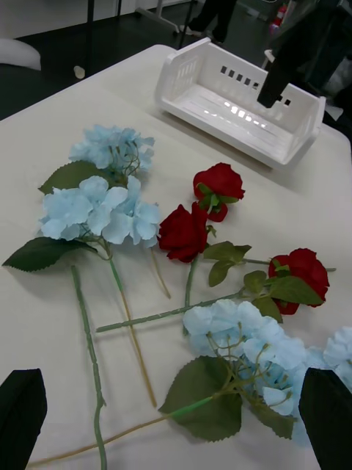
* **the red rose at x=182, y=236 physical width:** 8 centimeters.
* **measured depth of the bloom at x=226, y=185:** 51 centimeters.
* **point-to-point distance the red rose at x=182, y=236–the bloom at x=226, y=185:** 16 centimeters.
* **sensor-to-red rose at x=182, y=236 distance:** 40 centimeters.
